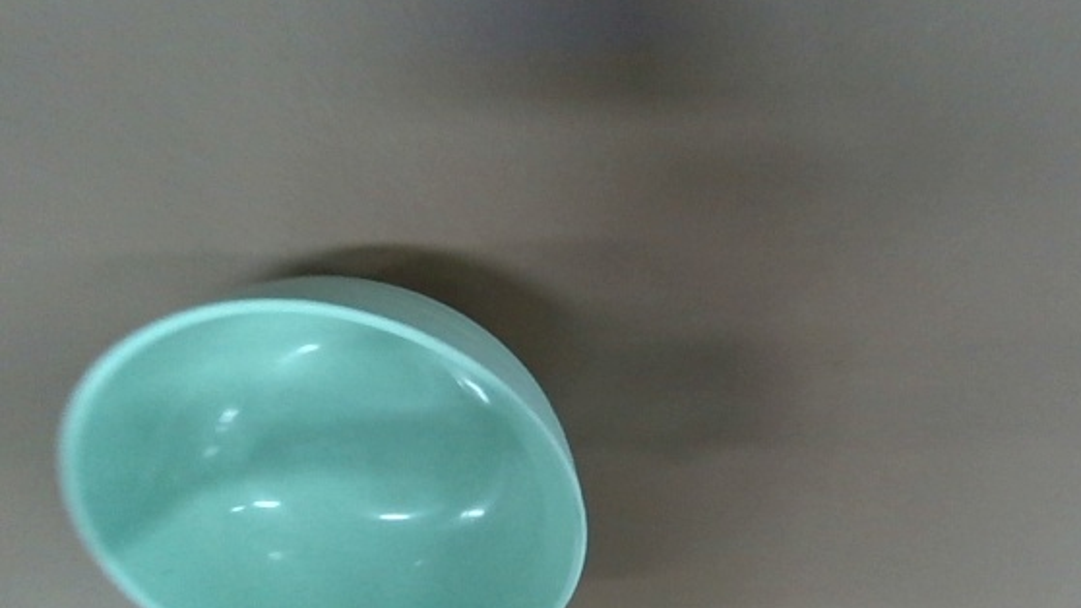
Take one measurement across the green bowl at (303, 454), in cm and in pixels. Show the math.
True size ≈ 13.1 cm
Opposite edges: (103, 566), (555, 419)
Apparent size = √((555 − 103)² + (566 − 419)²) = 475 px
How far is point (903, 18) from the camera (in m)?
0.186
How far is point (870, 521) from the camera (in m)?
0.271
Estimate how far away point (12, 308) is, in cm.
22.3
